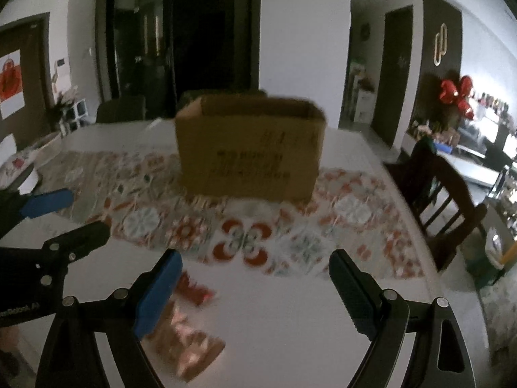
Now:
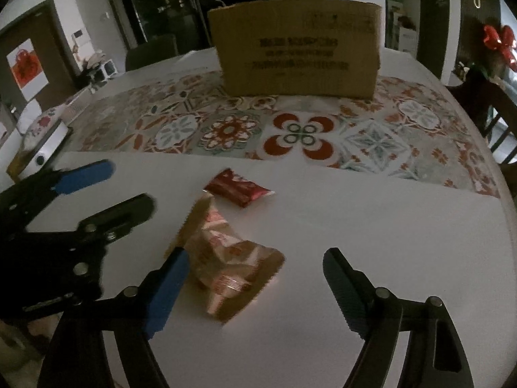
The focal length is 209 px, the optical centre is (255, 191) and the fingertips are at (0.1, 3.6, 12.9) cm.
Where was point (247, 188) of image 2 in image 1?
[200, 290]
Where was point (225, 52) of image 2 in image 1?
[185, 157]
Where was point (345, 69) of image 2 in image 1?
[288, 178]
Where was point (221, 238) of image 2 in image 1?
[184, 329]
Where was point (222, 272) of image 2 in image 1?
[185, 351]
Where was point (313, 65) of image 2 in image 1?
[260, 175]
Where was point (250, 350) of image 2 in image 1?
out of view
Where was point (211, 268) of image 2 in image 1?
[178, 350]
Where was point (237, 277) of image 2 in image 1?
[195, 354]
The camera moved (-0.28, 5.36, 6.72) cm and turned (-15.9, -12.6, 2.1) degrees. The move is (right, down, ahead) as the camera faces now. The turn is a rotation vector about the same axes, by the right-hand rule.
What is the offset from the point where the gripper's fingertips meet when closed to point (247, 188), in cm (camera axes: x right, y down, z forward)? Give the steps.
Match in image 1: (200, 290)
Lens distortion: too large to triangulate
Estimated depth ≈ 17.0 cm
Right of the camera = (x − centre x) × depth ÷ focal length = (247 − 255) × 17.0 ÷ 209 = -0.7 cm
Down from the camera = (y − centre y) × depth ÷ focal length = (188 − 191) × 17.0 ÷ 209 = -0.2 cm
Offset = (right, down, depth) − fingertips = (-0.7, -0.2, 17.0) − (0.1, 3.6, 12.9) = (-0.8, -3.8, 4.1) cm
Between the fingers? no
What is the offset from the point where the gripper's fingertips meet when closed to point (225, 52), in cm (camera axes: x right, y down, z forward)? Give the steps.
Match in image 1: (185, 157)
Lens distortion: too large to triangulate
Estimated depth ≈ 24.4 cm
Right of the camera ≈ -4.2 cm
Down from the camera ≈ -19.4 cm
Offset = (right, down, depth) − fingertips = (-4.2, -19.4, 24.4) − (0.1, 3.6, 12.9) = (-4.3, -23.0, 11.5) cm
Between the fingers? no
